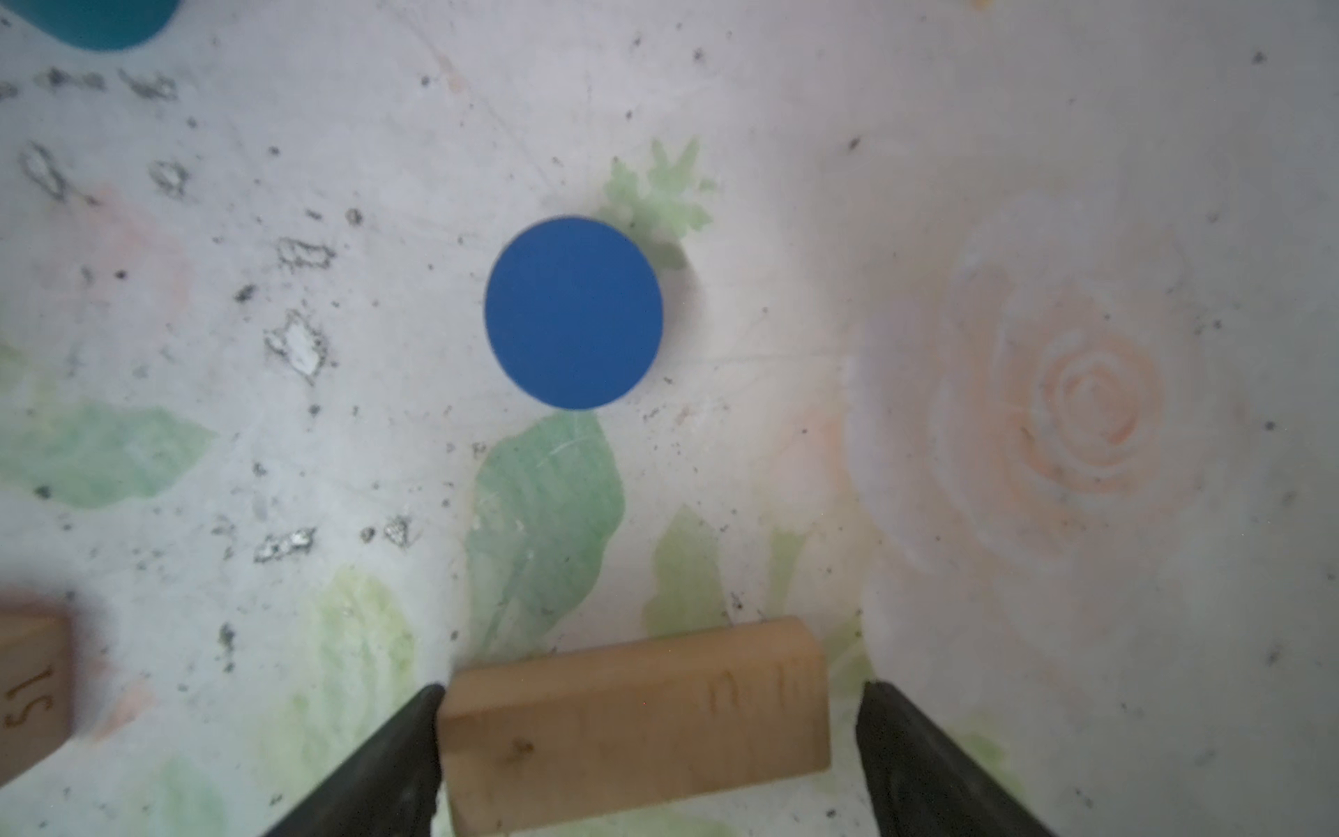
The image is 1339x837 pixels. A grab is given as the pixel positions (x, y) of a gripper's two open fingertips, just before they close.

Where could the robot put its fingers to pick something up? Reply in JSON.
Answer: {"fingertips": [[451, 377], [704, 269]]}

